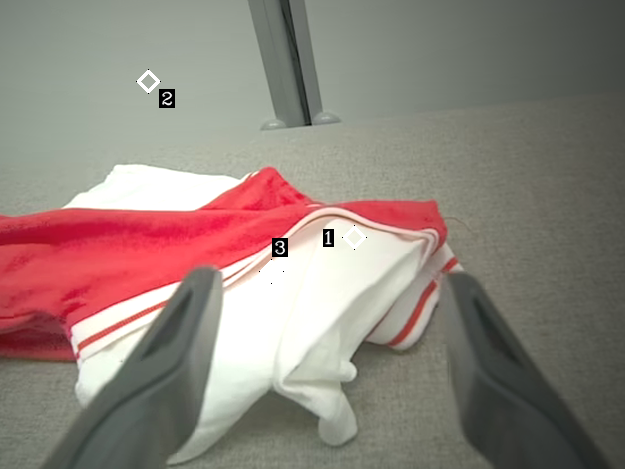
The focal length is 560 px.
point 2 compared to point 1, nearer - point 1
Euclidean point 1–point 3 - 1.5 inches
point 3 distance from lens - 8.9 inches
